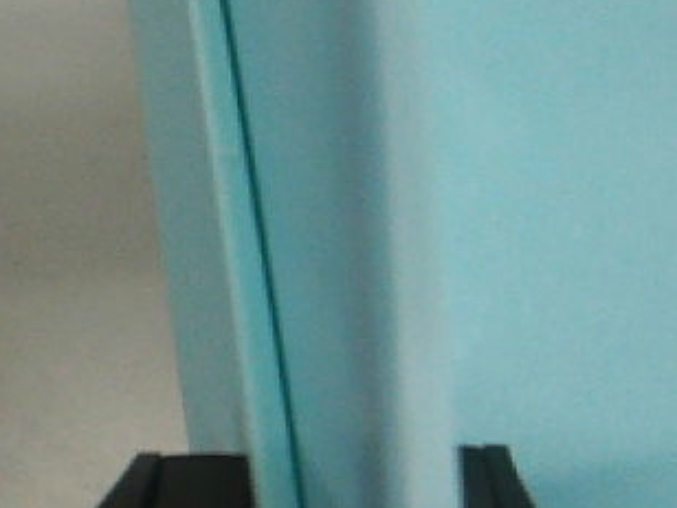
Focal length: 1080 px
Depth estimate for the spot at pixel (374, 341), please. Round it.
Around 3 inches.
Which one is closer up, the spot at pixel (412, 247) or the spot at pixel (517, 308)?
The spot at pixel (412, 247).
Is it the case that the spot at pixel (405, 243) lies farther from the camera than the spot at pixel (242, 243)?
No.
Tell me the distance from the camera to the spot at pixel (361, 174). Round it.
Around 3 inches.
